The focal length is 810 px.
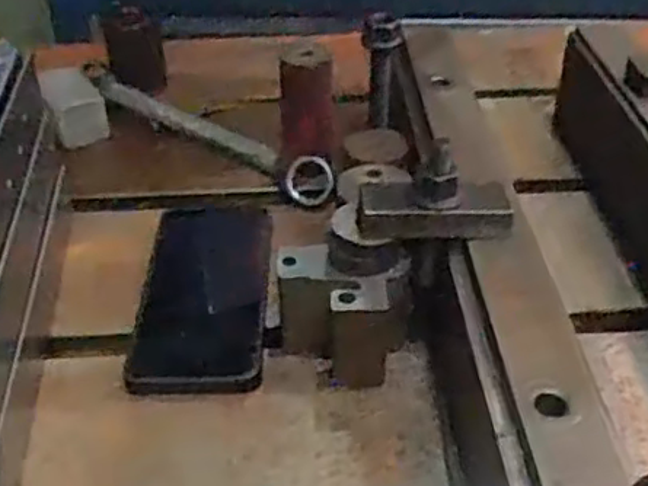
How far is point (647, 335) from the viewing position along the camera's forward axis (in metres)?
0.489

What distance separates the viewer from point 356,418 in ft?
1.467

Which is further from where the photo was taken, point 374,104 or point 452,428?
point 374,104

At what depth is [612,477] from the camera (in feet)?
1.045

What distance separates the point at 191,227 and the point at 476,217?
219 mm

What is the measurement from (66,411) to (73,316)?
7.9cm

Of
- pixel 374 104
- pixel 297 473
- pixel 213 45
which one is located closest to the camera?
pixel 297 473

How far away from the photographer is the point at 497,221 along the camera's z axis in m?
0.435

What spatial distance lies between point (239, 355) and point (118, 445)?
8.6 cm

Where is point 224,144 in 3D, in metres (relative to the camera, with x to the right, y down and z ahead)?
(-0.080, -0.079, 0.654)

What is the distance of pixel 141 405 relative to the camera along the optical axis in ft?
1.495

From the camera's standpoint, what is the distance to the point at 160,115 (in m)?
0.685

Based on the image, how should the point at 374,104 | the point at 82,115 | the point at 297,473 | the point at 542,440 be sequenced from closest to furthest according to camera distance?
the point at 542,440, the point at 297,473, the point at 374,104, the point at 82,115

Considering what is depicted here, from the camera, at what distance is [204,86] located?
2.536 ft

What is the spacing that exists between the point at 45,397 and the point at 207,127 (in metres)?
0.281

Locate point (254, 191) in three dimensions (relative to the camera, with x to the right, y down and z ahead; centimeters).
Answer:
(-5.4, -4.0, 62.6)

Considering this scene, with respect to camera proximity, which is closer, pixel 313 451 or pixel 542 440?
pixel 542 440

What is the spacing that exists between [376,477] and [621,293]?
0.705ft

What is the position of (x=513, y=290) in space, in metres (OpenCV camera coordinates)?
(0.095, 0.024, 0.410)

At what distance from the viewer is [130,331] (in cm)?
49.4

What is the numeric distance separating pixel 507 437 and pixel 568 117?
39.4cm

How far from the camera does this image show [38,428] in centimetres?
44.2

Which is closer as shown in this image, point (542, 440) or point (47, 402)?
point (542, 440)
